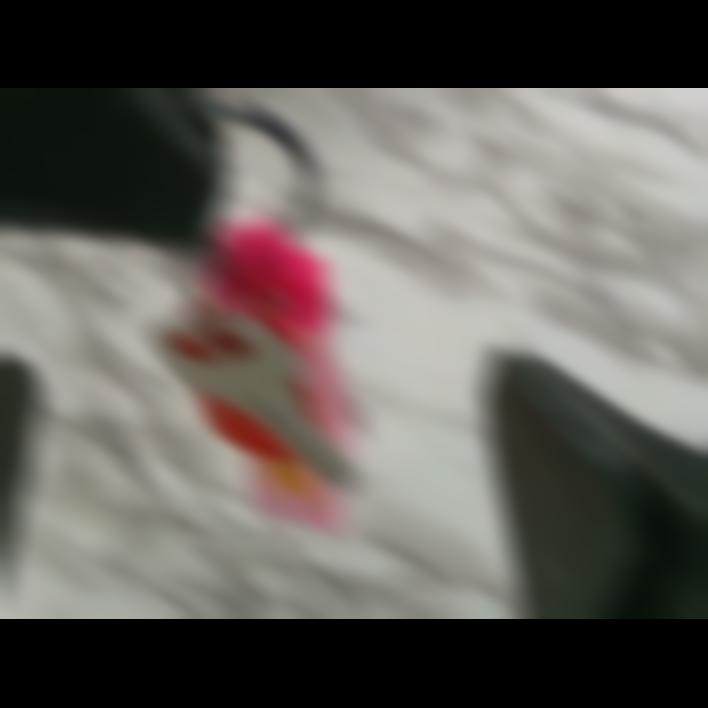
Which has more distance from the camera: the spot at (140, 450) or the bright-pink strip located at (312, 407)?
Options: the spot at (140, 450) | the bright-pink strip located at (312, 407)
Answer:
the spot at (140, 450)
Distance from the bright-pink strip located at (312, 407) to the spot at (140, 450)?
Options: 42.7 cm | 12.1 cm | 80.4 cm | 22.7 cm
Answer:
22.7 cm
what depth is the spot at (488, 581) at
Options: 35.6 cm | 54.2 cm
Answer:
35.6 cm
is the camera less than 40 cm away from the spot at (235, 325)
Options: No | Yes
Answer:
Yes
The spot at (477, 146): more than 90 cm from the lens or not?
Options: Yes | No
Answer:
No
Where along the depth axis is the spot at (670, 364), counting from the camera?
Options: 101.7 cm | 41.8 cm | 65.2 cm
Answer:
41.8 cm
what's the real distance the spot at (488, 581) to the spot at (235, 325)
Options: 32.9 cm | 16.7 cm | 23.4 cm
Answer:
23.4 cm
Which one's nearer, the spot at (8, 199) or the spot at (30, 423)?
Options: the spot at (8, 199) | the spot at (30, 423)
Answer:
the spot at (8, 199)
